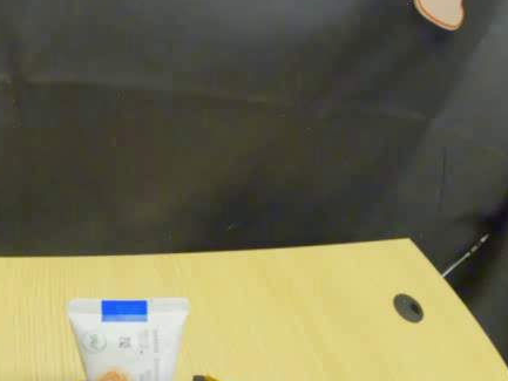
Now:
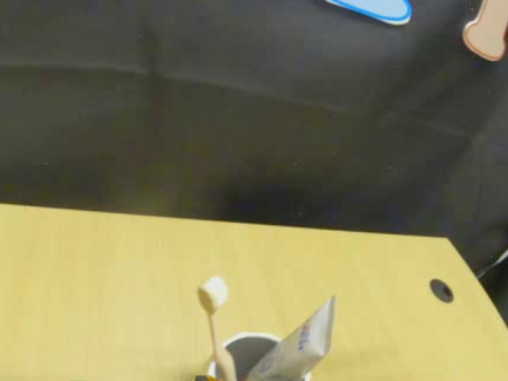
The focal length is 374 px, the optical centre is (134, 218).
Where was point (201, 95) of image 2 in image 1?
[80, 99]
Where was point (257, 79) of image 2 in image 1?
[150, 71]
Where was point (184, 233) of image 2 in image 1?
[66, 277]
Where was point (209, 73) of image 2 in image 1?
[87, 70]
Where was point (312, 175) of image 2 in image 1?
[237, 183]
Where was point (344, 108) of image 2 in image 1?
[269, 98]
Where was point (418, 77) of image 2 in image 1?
[362, 53]
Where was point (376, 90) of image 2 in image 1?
[308, 73]
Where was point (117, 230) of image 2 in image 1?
out of view
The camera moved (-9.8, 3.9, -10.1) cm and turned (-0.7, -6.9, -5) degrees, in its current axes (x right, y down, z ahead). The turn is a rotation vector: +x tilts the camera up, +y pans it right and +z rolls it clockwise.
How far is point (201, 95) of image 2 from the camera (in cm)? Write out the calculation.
Same point in image 1: (80, 99)
Lens distortion: too large to triangulate
Depth ≈ 52.2 cm
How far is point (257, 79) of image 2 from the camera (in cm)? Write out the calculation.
Same point in image 1: (150, 71)
Lens distortion: too large to triangulate
Depth ≈ 50.0 cm
